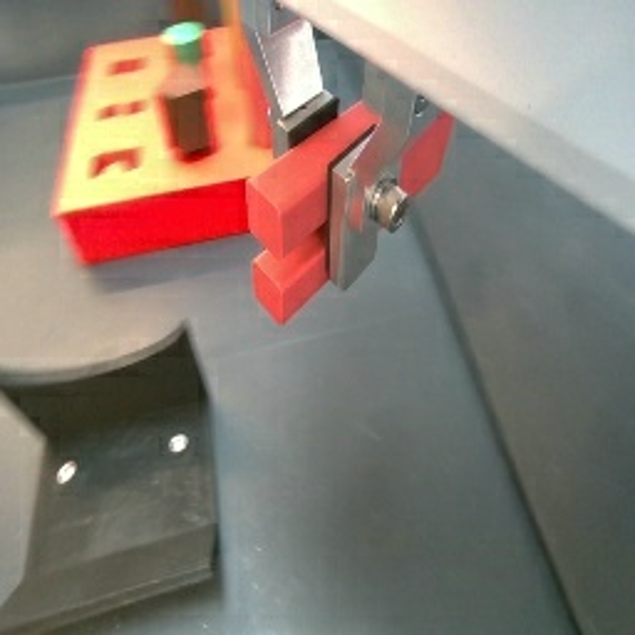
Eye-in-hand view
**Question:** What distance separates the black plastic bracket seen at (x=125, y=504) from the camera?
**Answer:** 257 millimetres

